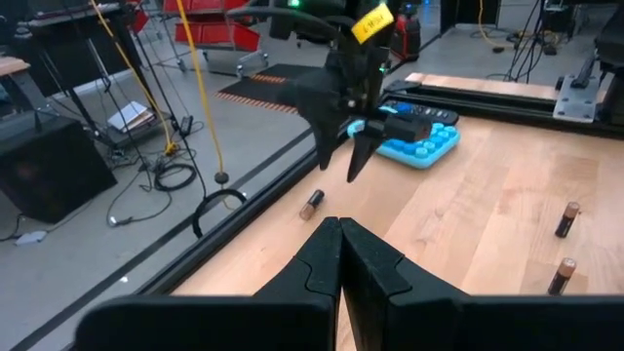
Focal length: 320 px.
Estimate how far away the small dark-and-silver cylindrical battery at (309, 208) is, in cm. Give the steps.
Actual size ~ 4.5 cm
Endpoints: (302, 218), (322, 192)
Apparent size = sqrt((322 - 302)**2 + (218 - 192)**2) = 33 px
Depth = focal length * actual size / apparent size = 320 * 4.5 / 33 = 43.6 cm
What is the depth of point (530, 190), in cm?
39.6
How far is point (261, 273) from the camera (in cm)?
35.1
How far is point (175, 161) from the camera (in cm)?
233.2
